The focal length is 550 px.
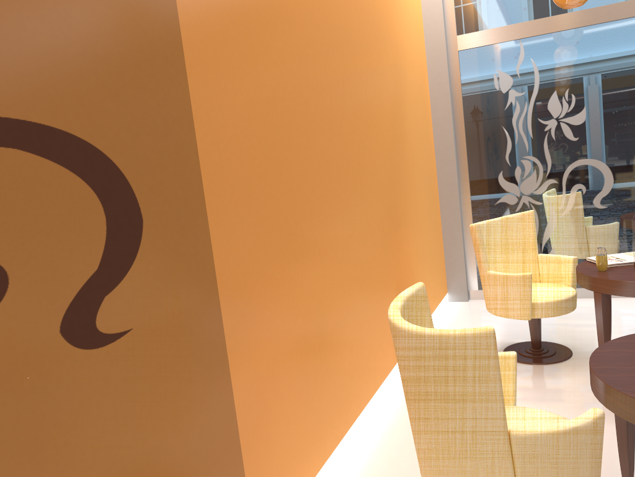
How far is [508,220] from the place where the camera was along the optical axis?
4.29m

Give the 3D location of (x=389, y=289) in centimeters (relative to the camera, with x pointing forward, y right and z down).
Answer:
(386, 51, 35)

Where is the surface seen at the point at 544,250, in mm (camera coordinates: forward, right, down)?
(5364, 2217, 118)

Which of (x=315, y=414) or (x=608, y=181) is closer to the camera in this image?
(x=315, y=414)

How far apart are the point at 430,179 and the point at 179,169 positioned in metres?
3.83

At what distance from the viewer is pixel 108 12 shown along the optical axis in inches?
61.1

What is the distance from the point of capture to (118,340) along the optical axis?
1515mm

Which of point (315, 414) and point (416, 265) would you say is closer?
point (315, 414)

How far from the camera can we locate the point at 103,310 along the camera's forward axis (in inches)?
58.0

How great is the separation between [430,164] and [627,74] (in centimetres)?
186

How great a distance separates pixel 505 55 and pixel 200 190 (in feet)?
14.0

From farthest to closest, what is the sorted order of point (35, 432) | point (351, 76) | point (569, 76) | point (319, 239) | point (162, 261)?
point (569, 76) → point (351, 76) → point (319, 239) → point (162, 261) → point (35, 432)

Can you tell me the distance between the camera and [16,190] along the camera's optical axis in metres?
1.26

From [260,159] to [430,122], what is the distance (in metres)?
3.52

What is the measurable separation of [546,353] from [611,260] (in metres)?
0.82

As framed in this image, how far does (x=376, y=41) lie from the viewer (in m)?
3.91

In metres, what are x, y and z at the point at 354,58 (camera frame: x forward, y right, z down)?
(3.46, 0.23, -1.13)

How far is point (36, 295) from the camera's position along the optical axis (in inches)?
50.7

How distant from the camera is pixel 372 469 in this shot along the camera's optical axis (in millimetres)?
2783

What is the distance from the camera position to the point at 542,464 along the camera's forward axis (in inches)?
65.8

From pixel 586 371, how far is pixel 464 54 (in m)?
3.19

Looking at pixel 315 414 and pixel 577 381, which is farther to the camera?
pixel 577 381

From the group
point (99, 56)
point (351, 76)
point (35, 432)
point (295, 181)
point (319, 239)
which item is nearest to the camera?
point (35, 432)
